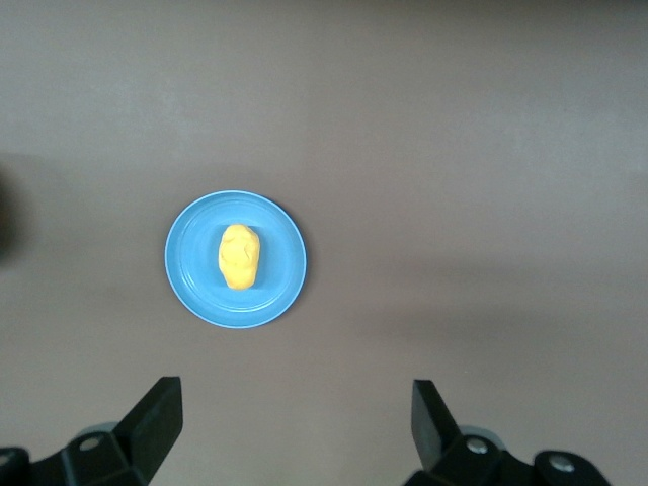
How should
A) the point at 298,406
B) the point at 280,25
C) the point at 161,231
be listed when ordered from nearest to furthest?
the point at 280,25 < the point at 161,231 < the point at 298,406

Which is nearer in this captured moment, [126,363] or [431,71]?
[431,71]

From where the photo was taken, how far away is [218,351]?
1.938 ft

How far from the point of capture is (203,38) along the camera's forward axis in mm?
521

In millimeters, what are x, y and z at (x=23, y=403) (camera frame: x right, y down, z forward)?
(-472, 248, 606)

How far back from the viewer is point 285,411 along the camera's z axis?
1.984 ft

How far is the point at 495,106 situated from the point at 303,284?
0.364 metres

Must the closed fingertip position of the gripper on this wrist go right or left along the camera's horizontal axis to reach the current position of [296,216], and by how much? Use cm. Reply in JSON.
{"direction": "left", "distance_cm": 3.2}

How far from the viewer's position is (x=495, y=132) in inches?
21.20

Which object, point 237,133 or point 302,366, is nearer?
point 237,133

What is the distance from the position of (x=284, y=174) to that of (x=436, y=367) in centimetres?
36.5

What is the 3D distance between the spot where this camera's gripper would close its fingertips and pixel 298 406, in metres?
0.480

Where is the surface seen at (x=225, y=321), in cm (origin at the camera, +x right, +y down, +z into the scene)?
(-14.6, 11.1, 56.5)

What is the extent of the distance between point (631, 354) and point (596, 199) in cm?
24.5

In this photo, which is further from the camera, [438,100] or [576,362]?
[576,362]

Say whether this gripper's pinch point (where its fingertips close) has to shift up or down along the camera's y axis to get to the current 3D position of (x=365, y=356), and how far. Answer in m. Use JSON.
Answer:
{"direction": "down", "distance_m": 0.109}

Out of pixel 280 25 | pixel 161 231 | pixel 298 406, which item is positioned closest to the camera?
pixel 280 25

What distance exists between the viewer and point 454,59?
0.524 metres

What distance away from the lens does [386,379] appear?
0.594m

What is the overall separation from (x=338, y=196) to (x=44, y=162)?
419 millimetres

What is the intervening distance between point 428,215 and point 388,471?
0.411 meters

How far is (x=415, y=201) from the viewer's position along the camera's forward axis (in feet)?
1.820

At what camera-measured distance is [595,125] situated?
53.5 cm

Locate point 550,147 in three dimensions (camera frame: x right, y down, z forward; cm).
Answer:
(31.1, -13.5, 54.0)

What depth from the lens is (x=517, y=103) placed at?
0.532m

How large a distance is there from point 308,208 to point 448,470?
1.566 ft

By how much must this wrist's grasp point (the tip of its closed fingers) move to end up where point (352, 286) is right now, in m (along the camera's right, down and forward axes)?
(0.049, 0.001, 0.410)
